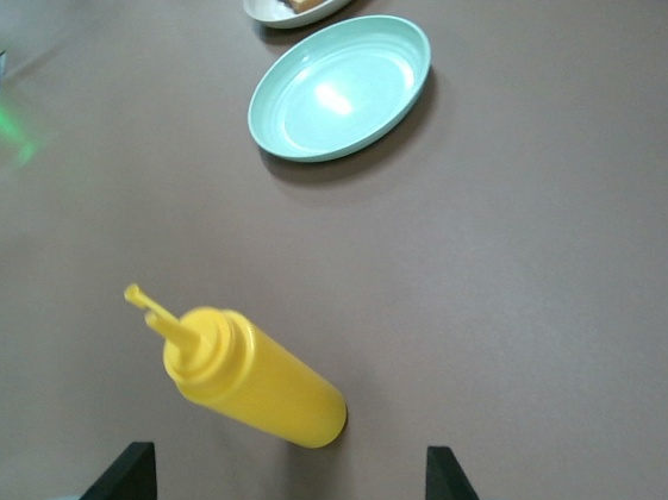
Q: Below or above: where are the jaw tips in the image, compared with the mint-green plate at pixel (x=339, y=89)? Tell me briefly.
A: In the image, the jaw tips are below the mint-green plate at pixel (x=339, y=89).
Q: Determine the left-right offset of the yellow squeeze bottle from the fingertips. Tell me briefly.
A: About 3.3 cm to the left.
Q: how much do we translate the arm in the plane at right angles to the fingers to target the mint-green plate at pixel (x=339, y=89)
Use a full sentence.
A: Move 3.0 cm to the right and 23.1 cm up to align with the mint-green plate.
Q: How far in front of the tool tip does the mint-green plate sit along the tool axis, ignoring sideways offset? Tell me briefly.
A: Around 35.4 cm forward.
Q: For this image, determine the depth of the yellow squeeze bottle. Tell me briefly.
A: 20.6 cm from the camera.
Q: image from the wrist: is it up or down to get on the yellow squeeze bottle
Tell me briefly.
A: I'd say up.
